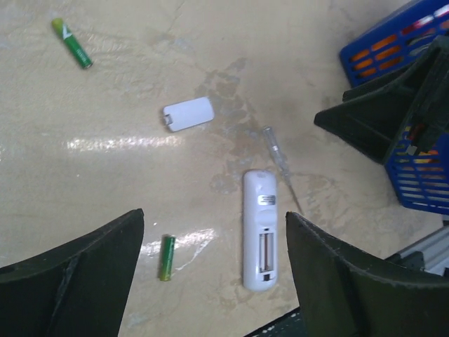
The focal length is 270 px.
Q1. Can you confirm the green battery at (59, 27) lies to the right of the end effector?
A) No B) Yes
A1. A

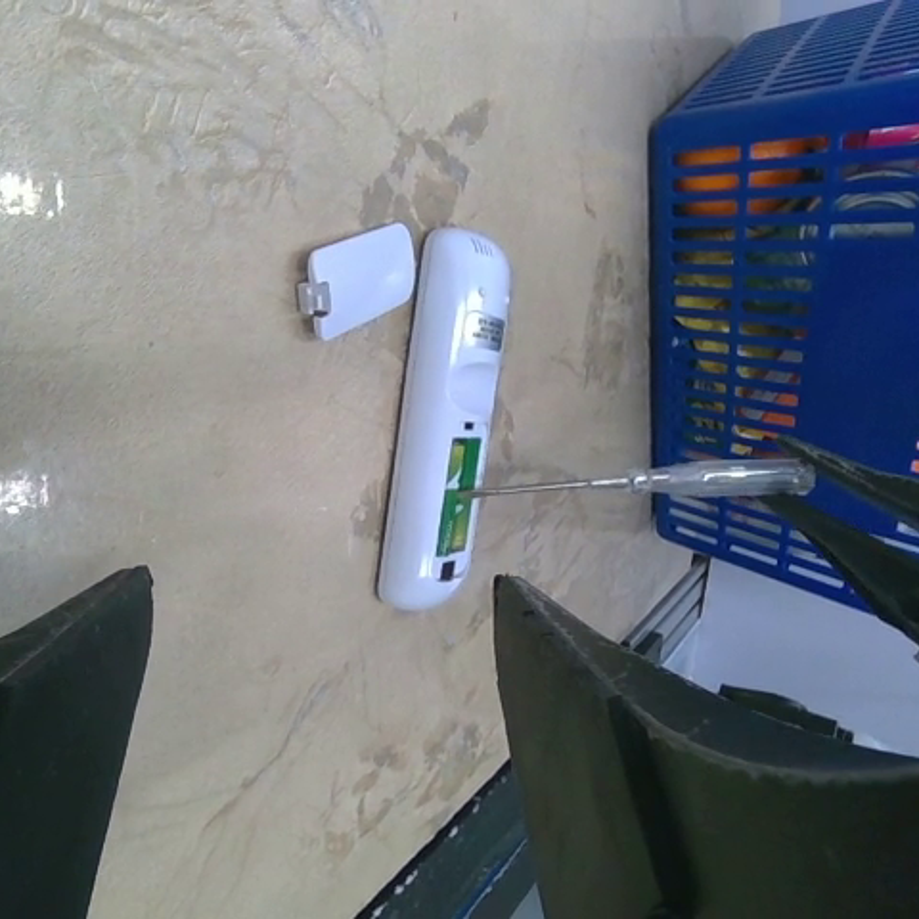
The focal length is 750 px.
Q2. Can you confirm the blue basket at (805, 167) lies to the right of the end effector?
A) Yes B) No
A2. A

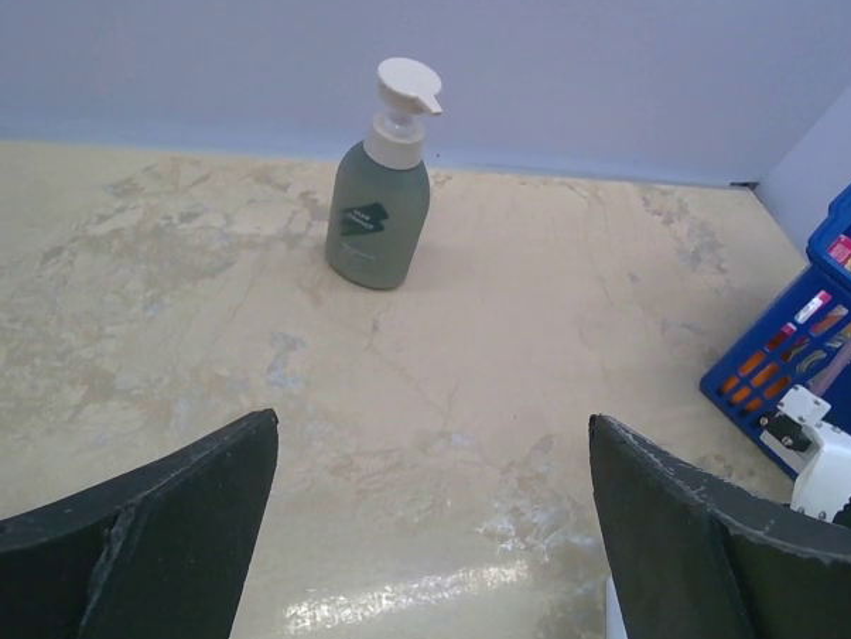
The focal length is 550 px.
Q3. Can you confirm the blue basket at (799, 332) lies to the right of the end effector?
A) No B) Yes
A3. B

